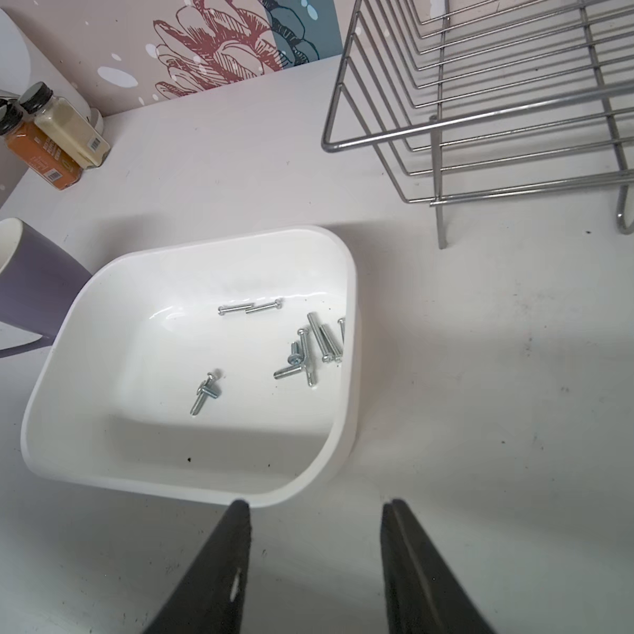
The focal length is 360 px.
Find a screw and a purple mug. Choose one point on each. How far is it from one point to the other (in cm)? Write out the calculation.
Screw: at (313, 322), depth ≈ 27.8 cm
Purple mug: at (17, 280), depth ≈ 29.5 cm
Difference across the image ≈ 24.9 cm
Depth difference = 29.5 − 27.8 = 1.7 cm
Straight-line distance = √(difference across the image² + depth difference²) = √(24.9² + 1.7²) = 25.0 cm
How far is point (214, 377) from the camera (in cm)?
28.8
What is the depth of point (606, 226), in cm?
23.8
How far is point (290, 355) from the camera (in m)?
0.267
